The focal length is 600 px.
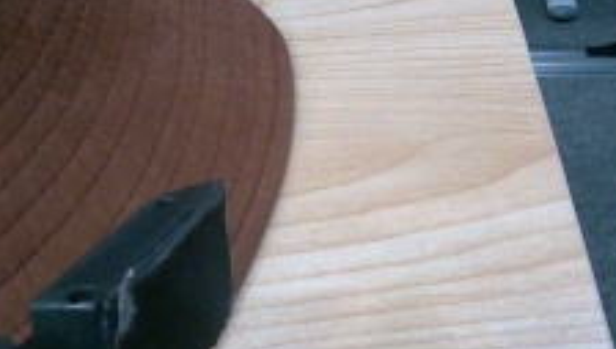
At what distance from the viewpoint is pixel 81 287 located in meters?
0.07

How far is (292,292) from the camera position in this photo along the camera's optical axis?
6.05 inches

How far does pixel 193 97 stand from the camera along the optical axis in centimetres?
18.9

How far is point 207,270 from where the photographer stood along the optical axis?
89mm

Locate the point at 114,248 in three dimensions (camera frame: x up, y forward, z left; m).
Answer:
(-0.009, 0.078, 0.023)

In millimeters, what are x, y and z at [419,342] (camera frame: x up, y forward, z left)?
(-39, 137, -26)

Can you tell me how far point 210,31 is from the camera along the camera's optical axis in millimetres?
212

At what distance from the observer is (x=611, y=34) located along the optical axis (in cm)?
127.0

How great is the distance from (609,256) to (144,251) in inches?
36.34

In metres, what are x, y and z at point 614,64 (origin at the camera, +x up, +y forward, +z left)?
(0.234, 1.182, -0.645)

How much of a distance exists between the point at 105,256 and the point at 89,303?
0.01 m

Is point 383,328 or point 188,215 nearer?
point 188,215

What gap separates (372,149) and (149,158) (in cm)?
6.5

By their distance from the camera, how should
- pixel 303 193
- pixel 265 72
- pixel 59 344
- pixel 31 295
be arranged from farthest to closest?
pixel 265 72
pixel 303 193
pixel 31 295
pixel 59 344

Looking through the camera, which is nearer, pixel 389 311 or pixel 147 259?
pixel 147 259

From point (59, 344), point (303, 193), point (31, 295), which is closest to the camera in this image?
point (59, 344)

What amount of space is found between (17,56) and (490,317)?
5.25 inches

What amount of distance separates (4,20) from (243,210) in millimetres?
75

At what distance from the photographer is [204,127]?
0.18m

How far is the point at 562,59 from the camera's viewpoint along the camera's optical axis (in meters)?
1.23

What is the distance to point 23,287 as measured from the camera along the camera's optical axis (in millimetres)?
141

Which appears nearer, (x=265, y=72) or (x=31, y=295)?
(x=31, y=295)

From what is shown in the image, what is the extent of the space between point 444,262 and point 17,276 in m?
0.10
